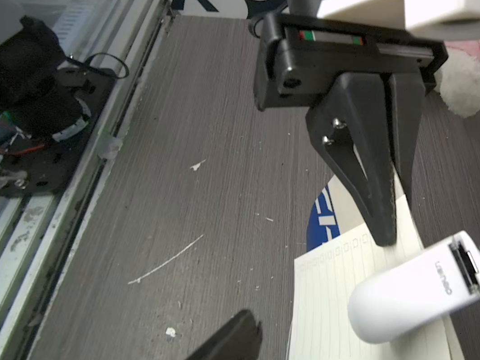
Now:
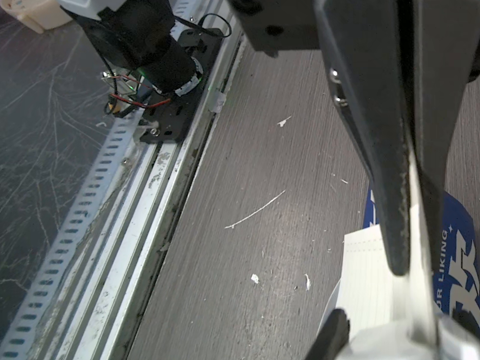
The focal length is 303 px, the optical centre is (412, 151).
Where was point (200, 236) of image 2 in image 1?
[92, 298]
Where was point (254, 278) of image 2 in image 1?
[169, 332]
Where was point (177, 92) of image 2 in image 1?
[55, 137]
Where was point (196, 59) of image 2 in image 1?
[82, 101]
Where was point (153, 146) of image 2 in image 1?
[16, 201]
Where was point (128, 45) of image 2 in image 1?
[4, 85]
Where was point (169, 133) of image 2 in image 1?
[44, 184]
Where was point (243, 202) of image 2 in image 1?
[150, 253]
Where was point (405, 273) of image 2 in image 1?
moved
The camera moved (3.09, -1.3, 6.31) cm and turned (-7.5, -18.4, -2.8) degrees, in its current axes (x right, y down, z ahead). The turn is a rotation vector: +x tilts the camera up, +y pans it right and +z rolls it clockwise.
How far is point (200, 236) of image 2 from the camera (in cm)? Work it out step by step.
Same point in image 1: (92, 298)
Lens distortion: small, but non-square pixels can throw off triangulation
Depth: about 36.3 cm
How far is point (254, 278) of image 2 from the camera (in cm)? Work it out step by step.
Same point in image 1: (169, 332)
Lens distortion: small, but non-square pixels can throw off triangulation
Depth: about 33.6 cm
